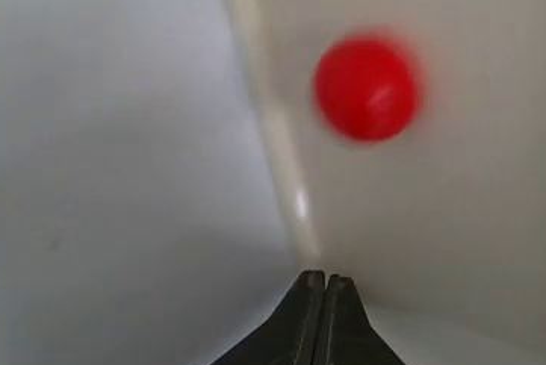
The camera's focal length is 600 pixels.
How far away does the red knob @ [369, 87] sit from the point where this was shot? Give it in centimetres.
10.0 cm

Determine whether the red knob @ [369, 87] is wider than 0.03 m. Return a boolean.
false

